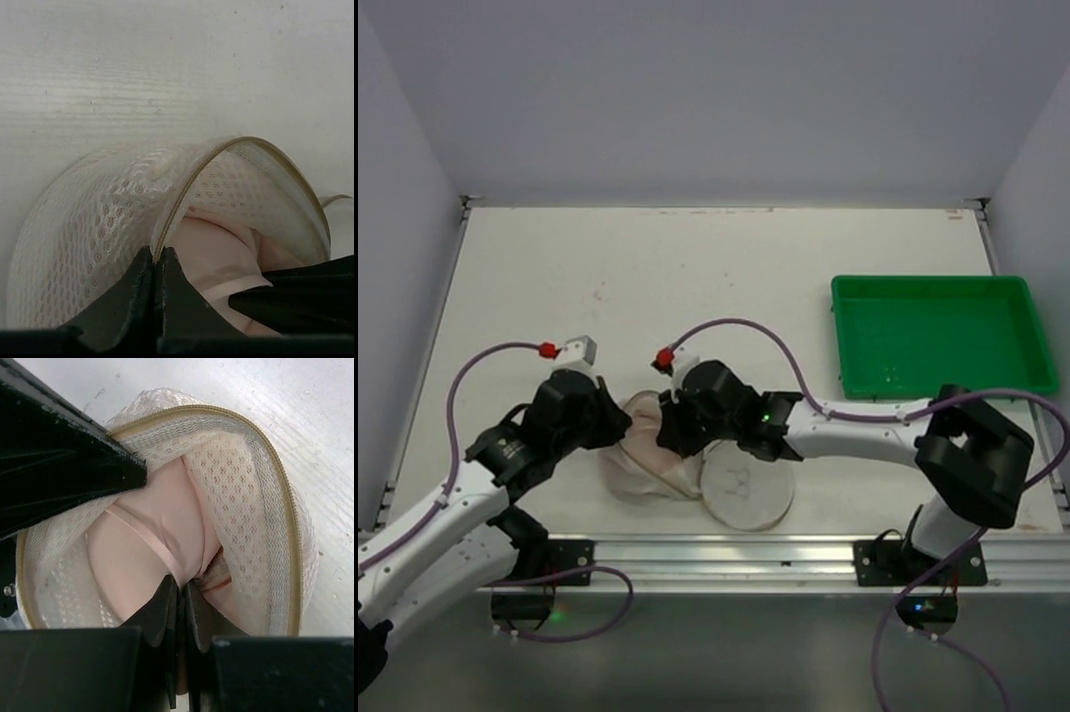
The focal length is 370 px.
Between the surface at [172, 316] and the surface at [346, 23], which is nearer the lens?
surface at [172, 316]
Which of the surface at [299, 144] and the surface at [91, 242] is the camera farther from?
surface at [299, 144]
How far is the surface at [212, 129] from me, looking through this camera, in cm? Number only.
26.0
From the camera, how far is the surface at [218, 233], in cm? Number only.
17.1
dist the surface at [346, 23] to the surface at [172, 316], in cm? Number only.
32.0
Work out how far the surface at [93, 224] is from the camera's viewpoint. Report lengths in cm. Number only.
15.6
